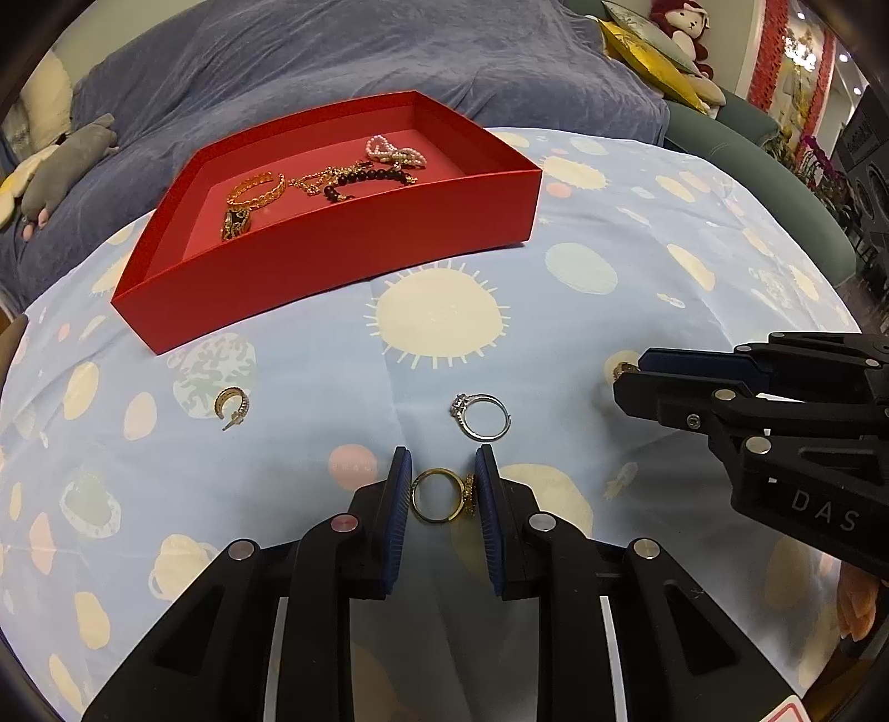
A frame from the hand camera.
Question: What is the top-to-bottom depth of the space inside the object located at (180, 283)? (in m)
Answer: 0.05

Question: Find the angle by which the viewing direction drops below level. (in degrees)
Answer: 56

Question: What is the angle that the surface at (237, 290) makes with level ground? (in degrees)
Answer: 89

